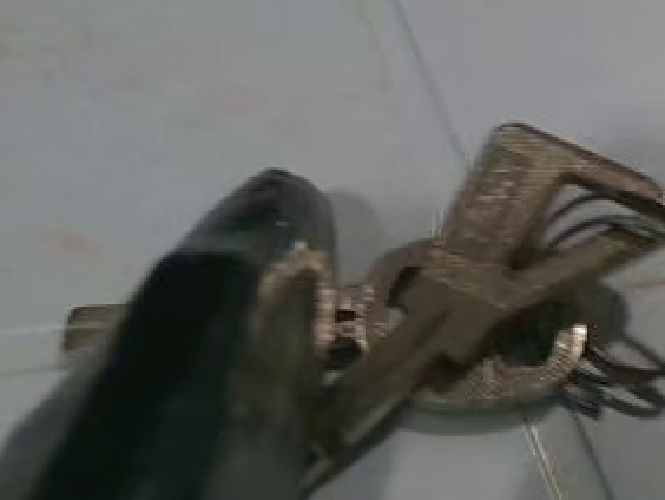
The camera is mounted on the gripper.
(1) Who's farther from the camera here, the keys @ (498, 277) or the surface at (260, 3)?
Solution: The surface at (260, 3).
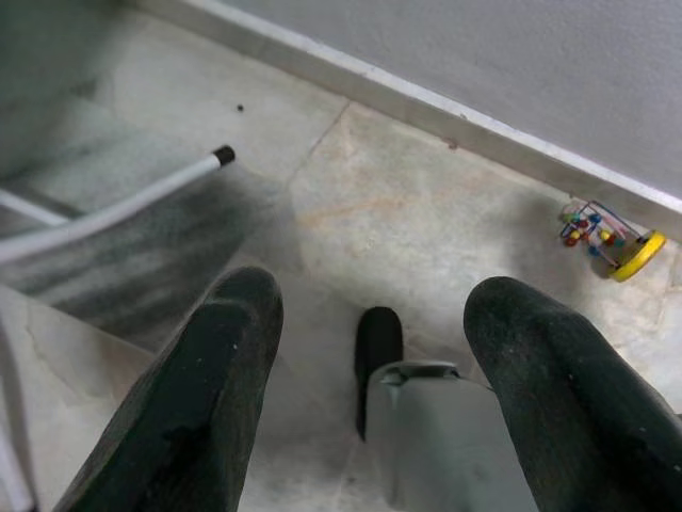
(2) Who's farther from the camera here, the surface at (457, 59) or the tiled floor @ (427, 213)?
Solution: The tiled floor @ (427, 213).
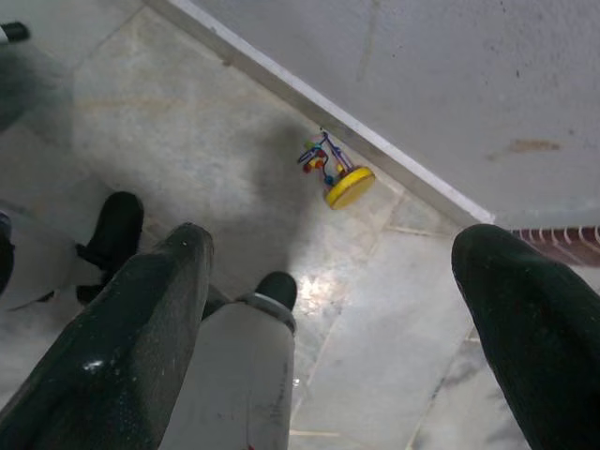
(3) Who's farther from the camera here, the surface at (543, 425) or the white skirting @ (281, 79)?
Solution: The white skirting @ (281, 79).
